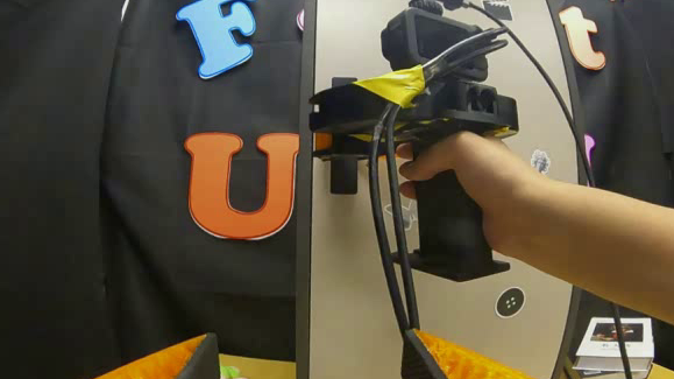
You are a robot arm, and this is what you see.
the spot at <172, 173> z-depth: 82.4 cm
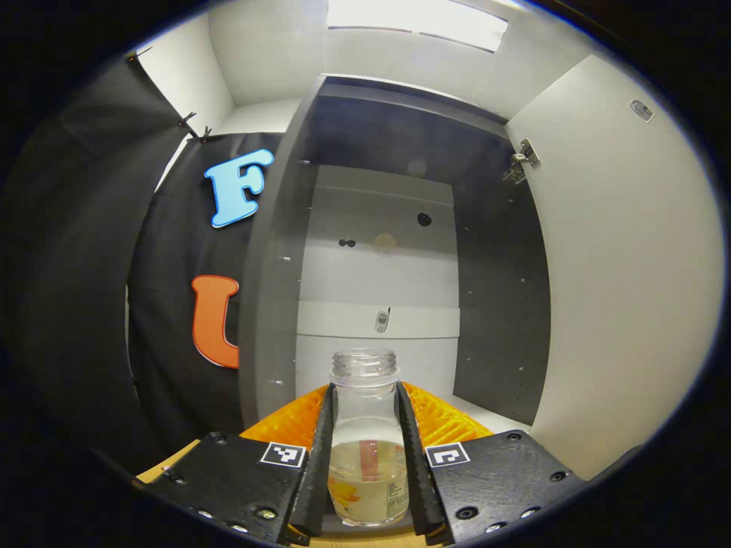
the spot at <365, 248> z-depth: 47.9 cm
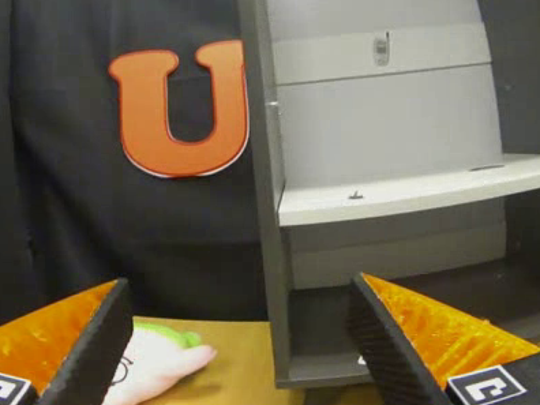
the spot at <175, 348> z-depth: 54.2 cm
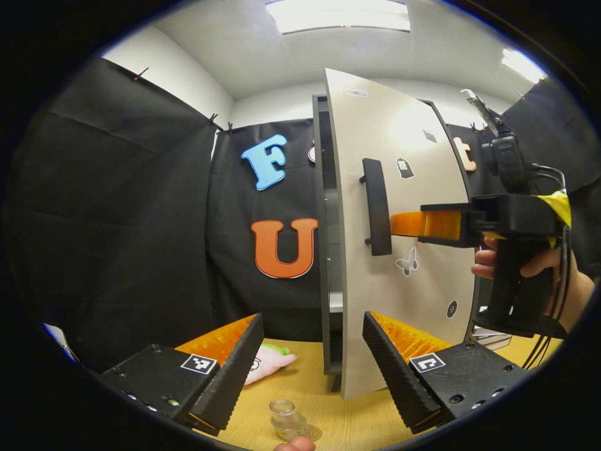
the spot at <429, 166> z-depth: 31.3 cm
